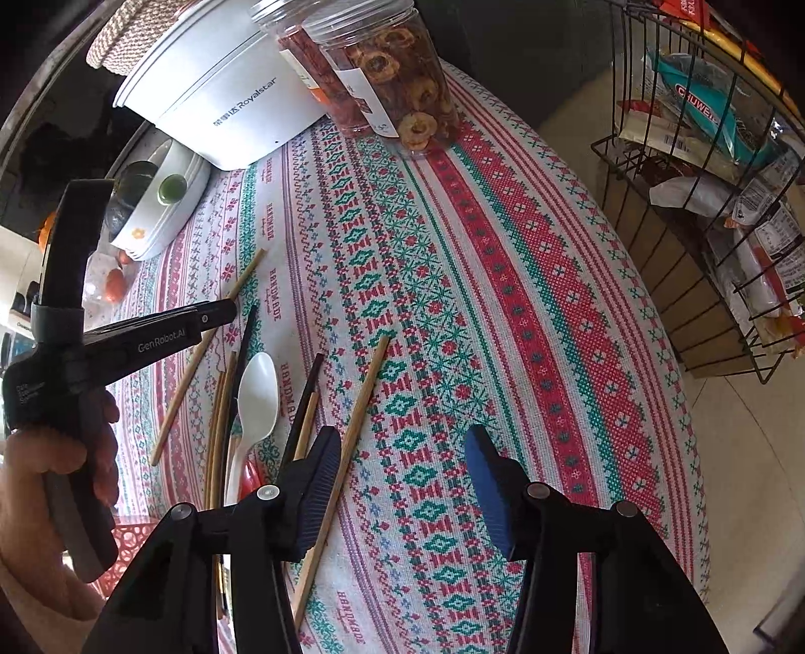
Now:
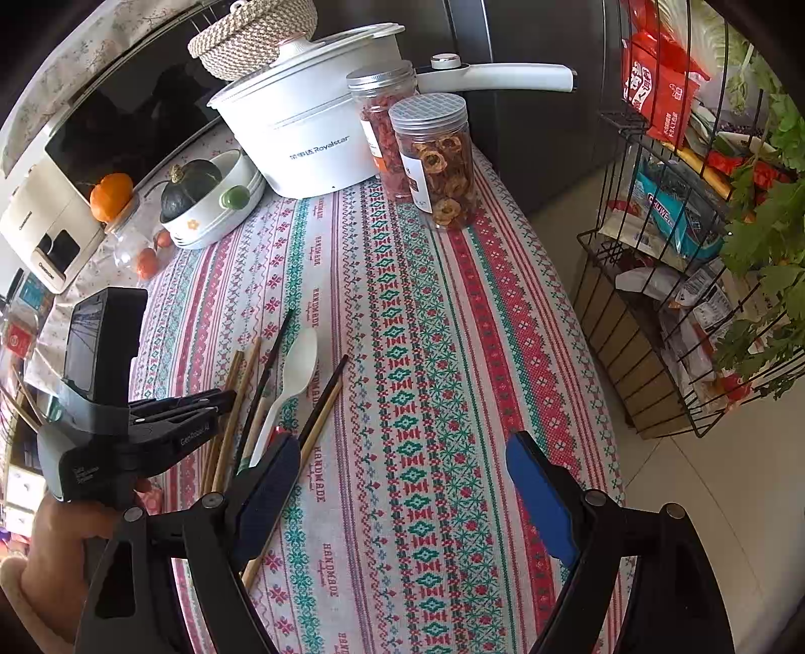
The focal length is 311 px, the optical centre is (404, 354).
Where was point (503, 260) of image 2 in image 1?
[511, 180]
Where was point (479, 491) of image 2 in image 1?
hidden
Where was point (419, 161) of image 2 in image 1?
[359, 70]
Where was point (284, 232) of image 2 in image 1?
[233, 210]
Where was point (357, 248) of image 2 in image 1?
[314, 205]
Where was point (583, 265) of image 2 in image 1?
[605, 179]
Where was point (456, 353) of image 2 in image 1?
[467, 328]
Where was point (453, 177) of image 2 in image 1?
[414, 82]
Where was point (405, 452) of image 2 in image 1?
[415, 480]
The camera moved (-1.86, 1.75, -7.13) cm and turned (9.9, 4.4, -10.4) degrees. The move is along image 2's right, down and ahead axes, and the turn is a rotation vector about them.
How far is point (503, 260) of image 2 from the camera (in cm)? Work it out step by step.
Match in image 1: (511, 180)
Lens distortion: too large to triangulate
Estimated depth ≈ 24.2 cm
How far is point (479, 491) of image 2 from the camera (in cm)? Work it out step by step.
Match in image 1: hidden, so can't triangulate
Estimated depth ≈ 17.4 cm
